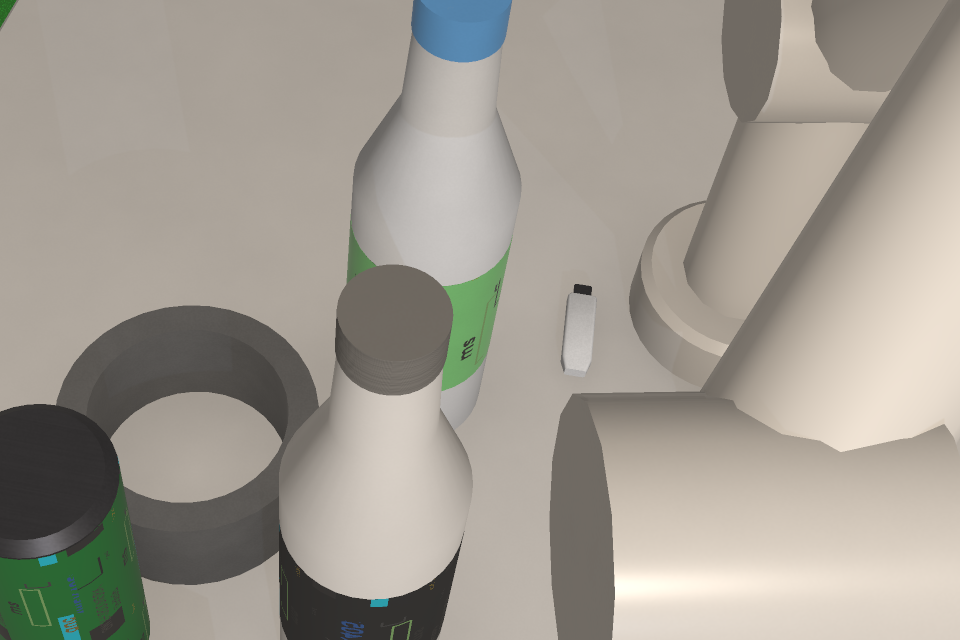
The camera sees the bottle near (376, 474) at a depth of 41.9 cm.
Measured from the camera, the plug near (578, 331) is 65.5 cm away.
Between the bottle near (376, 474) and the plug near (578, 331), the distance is 25.0 cm.
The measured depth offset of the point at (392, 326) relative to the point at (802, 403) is 8.5 cm.
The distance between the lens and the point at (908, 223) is 30.0 cm.
